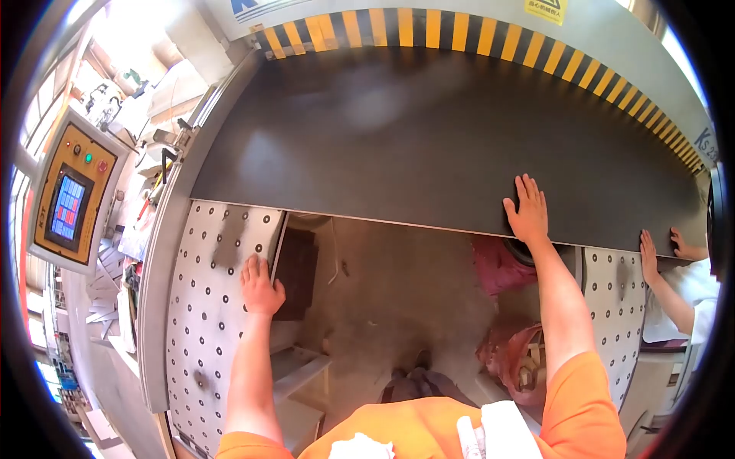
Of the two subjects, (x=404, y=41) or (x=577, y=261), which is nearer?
(x=577, y=261)

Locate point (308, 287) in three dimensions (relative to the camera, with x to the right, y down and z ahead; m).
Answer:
(-0.401, 0.429, 1.481)

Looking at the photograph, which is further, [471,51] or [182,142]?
[471,51]

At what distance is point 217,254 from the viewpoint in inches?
22.02

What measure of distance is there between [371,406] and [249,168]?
0.679 m

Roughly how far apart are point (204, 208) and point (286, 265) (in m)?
0.933

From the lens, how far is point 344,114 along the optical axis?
70.2 cm

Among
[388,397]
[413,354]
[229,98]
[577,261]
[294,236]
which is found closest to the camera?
[577,261]

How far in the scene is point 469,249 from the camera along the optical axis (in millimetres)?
1289

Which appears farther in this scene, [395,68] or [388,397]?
[395,68]

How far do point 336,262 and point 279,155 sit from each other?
37.92 inches

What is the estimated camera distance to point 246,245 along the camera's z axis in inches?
21.72

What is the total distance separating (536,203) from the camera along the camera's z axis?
438mm

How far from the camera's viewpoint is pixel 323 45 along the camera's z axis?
2.493ft

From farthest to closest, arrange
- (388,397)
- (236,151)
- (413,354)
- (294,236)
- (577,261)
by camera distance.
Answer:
(294,236), (413,354), (236,151), (388,397), (577,261)

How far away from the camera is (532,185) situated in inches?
18.22

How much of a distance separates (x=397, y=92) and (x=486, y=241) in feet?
2.897

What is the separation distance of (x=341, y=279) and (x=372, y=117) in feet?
3.342

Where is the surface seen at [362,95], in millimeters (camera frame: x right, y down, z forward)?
(-22, -450, 744)

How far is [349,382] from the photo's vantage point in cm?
124.7

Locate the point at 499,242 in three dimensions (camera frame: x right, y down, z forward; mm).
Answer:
(648, 97, 1036)

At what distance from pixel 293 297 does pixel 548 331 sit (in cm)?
149.5

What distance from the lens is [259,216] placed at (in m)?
0.573
